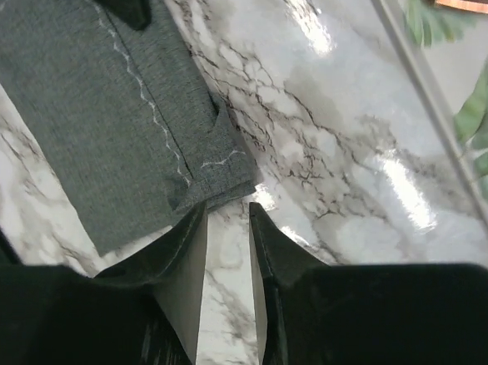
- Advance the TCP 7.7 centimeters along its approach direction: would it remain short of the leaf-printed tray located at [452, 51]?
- Yes
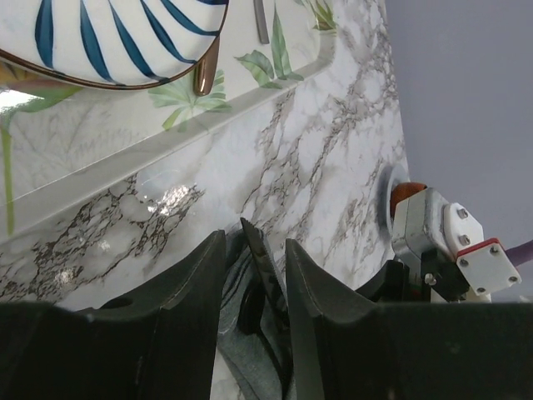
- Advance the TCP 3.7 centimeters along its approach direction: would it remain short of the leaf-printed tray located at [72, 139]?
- Yes
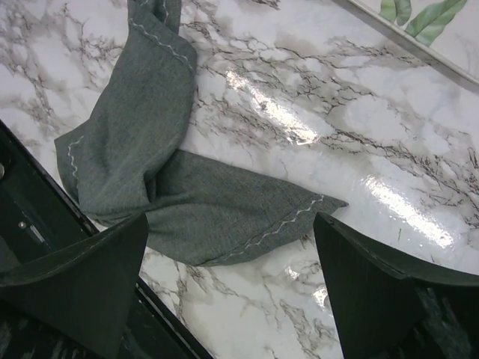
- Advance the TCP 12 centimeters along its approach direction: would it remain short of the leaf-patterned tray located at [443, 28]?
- Yes
